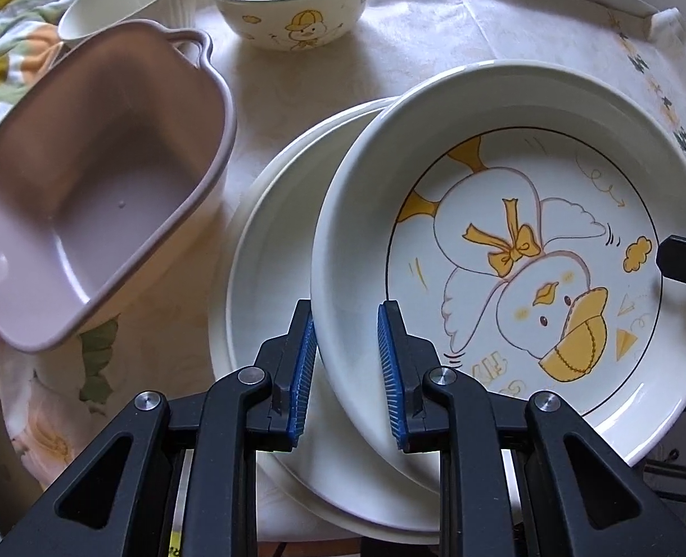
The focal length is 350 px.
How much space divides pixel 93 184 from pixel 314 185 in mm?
144

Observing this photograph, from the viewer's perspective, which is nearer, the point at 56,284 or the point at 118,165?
the point at 56,284

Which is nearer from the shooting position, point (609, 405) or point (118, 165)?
point (609, 405)

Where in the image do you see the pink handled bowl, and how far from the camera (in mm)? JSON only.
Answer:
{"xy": [90, 216], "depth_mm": 159}

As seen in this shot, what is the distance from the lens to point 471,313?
129 millimetres

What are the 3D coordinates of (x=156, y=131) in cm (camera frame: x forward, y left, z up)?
(16.9, 11.1, 8.2)

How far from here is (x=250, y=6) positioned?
0.132m

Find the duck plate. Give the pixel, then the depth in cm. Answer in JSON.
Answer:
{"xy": [518, 239], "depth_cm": 13.1}

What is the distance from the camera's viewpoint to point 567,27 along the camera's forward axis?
207mm

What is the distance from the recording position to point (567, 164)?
0.130 meters

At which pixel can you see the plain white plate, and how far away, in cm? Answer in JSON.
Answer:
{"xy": [270, 285], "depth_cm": 12.3}

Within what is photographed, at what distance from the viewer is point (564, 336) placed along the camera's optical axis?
0.123 meters

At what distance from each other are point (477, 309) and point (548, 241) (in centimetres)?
4.4

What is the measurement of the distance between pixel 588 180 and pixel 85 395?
0.276 metres

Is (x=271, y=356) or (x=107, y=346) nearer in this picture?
(x=271, y=356)

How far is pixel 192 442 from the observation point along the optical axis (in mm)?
71

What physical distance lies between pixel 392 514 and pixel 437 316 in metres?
0.076

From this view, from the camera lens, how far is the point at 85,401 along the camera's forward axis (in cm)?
14.0

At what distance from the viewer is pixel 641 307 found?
11.7 centimetres

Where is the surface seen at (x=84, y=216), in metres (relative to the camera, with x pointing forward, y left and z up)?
(0.159, 0.152, 0.030)
